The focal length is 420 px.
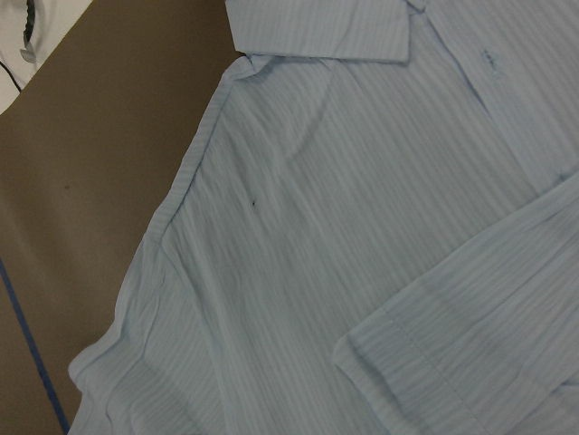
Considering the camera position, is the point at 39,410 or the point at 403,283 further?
the point at 39,410

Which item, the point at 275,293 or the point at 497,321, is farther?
the point at 275,293

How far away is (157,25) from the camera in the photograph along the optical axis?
0.333 meters

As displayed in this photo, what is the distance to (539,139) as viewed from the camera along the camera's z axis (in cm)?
22.1

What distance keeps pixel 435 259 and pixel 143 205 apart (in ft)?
0.738

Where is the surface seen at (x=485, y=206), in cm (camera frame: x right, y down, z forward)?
(10.8, -0.6, 23.2)

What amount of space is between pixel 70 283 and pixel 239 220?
18.3 cm

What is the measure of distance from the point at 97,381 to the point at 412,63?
1.132ft

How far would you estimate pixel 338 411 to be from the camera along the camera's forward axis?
10.28 inches

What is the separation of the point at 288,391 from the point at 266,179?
0.467 feet

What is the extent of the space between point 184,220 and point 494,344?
22.3 centimetres

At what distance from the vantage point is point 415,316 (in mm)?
245

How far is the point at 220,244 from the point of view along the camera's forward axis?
0.304m

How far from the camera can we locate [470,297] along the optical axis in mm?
232

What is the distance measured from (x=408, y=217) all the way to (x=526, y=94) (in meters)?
0.091

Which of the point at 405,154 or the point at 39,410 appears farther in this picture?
the point at 39,410

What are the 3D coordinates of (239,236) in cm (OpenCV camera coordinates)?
(-3.7, 1.4, 29.8)

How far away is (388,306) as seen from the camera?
0.252 m

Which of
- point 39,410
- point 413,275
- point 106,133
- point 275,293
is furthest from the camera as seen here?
point 39,410

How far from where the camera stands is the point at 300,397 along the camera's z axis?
274 mm

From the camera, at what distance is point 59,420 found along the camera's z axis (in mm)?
373

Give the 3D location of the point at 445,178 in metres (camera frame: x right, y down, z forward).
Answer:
(0.089, -0.021, 0.241)

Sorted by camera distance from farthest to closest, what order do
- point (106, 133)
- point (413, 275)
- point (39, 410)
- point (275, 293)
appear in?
point (39, 410)
point (106, 133)
point (275, 293)
point (413, 275)
